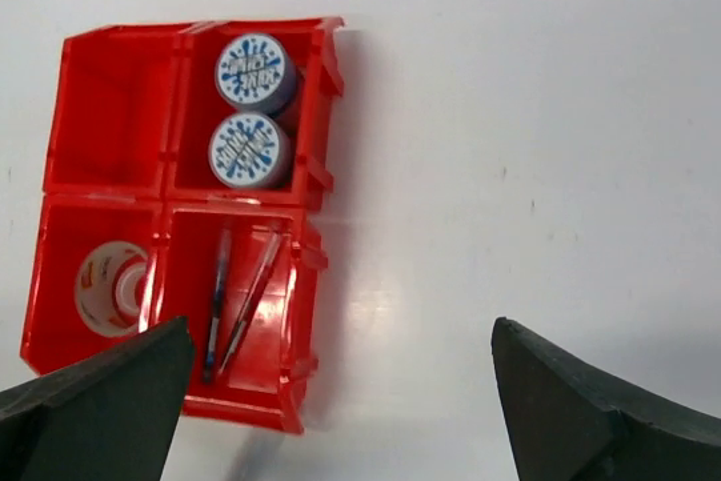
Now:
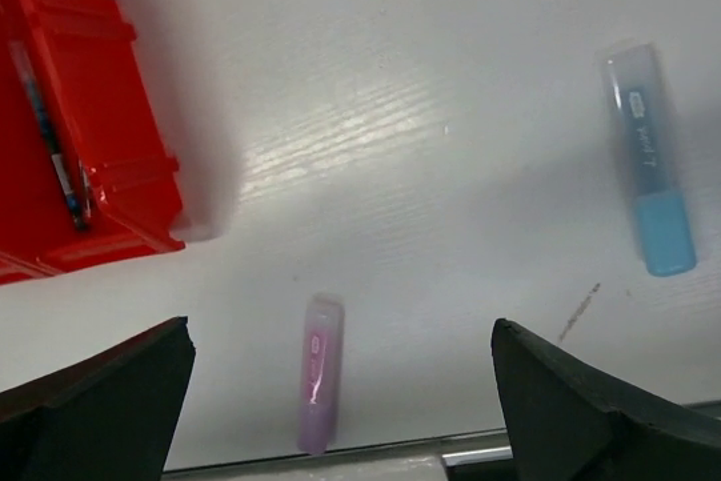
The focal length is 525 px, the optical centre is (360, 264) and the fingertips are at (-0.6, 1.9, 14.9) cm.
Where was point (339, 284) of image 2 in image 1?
out of view
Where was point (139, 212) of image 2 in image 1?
[294, 398]
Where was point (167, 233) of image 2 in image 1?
[297, 417]
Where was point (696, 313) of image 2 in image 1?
out of view
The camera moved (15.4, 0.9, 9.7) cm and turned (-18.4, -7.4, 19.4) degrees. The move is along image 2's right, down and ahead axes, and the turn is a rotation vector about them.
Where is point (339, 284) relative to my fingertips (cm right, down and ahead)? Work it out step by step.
In image 1: out of view, so can't triangulate
Depth ≈ 35.3 cm
Right of the camera = (x - centre x) · depth / focal length = (339 - 360) · 35.3 / 525 = -1.4 cm
Down from the camera = (y - centre y) · depth / focal length = (284 - 264) · 35.3 / 525 = 1.3 cm
From the fingertips = (right, down, depth) - fingertips = (-1.4, 1.3, 35.3) - (-0.6, 1.9, 14.9) = (-0.8, -0.6, 20.4) cm
Is that point where the fingertips would close? no
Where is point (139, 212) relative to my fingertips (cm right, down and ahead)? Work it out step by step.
In image 1: (294, 398)
Lens distortion: small
Without the rotation = (294, 398) rotated by (18.4, 7.4, -19.4) degrees = (381, 232)
Shift in x = 381 - 139 = 242 px
Pixels from centre = 381 - 360 = 21 px
Depth = (focal length · move right - pixels from centre · move ahead) / shift = (525 · 15.4 - 21 · 9.7) / 242 = (8085 - 203.7) / 242 = 7881.3 / 242 = 32.6 cm
Right of the camera ≈ -13.9 cm
Down from the camera ≈ -3.2 cm
From the fingertips = (right, down, depth) - fingertips = (-13.9, -3.2, 32.6) - (-0.6, 1.9, 14.9) = (-13.3, -5.1, 17.7) cm
Is that point where the fingertips would close? no
